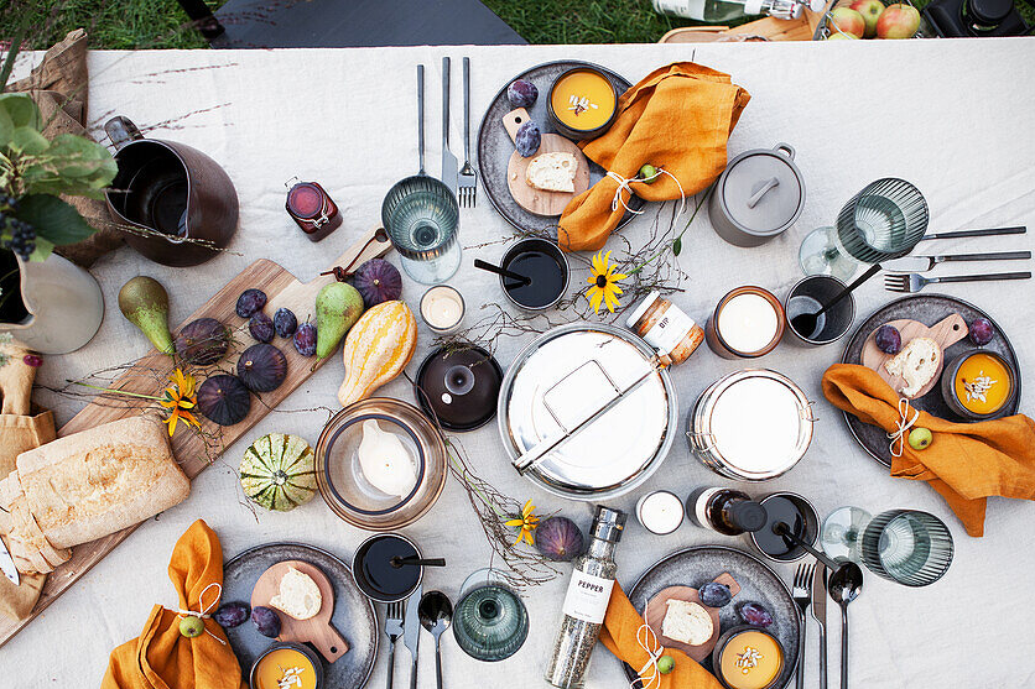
Is the loaf of bread at (86, 491)'s width under 30 centimetres? True or false?
true
Is the small metal pot with lid at (587, 412)'s width under 10 centimetres? True or false?
false
Is the pepper grinder bottle at (586, 601)'s width under 13 centimetres? True or false?
true
I'm curious how long the loaf of bread at (86, 491) is.
~24.0 centimetres
